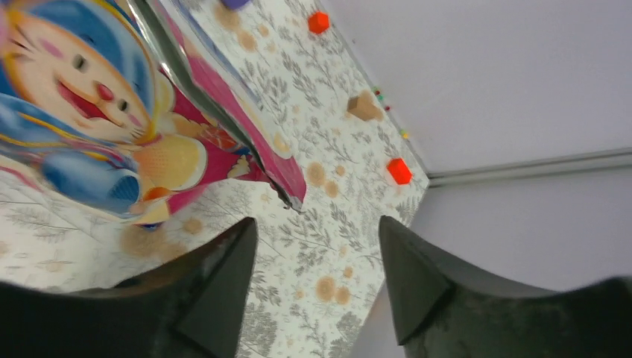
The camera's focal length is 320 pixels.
what's the side-to-side gap from the fingers to the food bag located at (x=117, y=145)
(Unit: meters) Count right as positive.
=> -0.118
Along the approach vector, what's the offset from the TCP to the food bag? (Unit: meters)
=> 0.055
